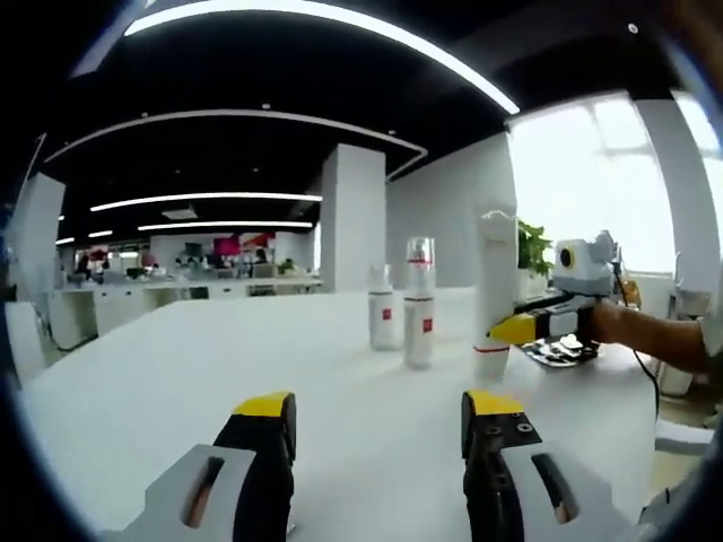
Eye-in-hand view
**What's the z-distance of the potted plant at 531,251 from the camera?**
around 0.83m

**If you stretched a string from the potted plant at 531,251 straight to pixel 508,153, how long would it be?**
around 2.09m

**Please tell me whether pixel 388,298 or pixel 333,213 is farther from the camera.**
pixel 333,213

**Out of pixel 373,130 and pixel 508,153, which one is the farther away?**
pixel 373,130

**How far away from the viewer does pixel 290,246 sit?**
around 4.85m

